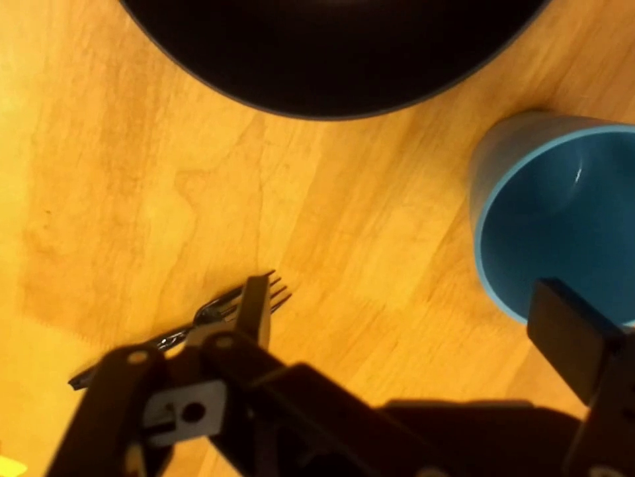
<question>Give me the range from the camera to the blue cup at (x=597, y=218).</question>
<answer>220 mm.</answer>
<question>Give an estimate of the distance between the surface at (x=506, y=229) and the fork at (x=206, y=315).</question>
<answer>171 mm.</answer>
<question>Quick sanity check: the surface at (x=175, y=346) more than 140 mm out from the camera?</question>
<answer>Yes.</answer>
<question>Distance from camera to the fork at (x=206, y=315): does it exceed 100 mm?</question>
<answer>Yes.</answer>
